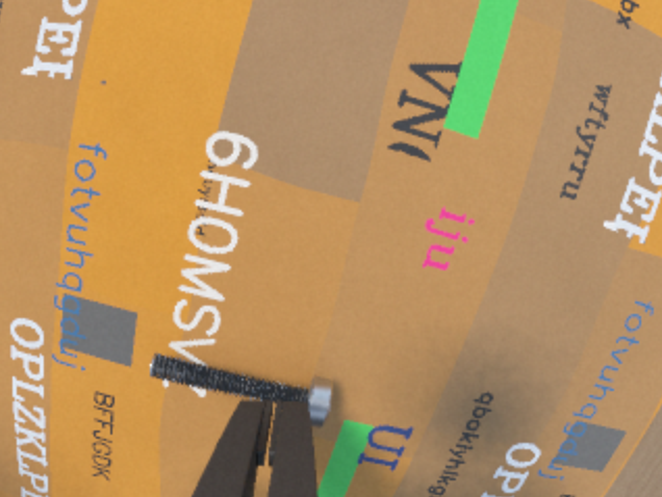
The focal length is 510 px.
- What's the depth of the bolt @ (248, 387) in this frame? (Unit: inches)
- 5.6 inches
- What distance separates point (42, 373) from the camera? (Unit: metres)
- 0.151 metres
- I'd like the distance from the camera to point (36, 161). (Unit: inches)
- 5.2 inches
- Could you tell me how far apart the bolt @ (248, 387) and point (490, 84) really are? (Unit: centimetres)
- 10.8 centimetres
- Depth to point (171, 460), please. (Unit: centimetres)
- 16.0 centimetres
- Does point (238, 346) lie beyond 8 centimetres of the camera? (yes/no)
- Yes
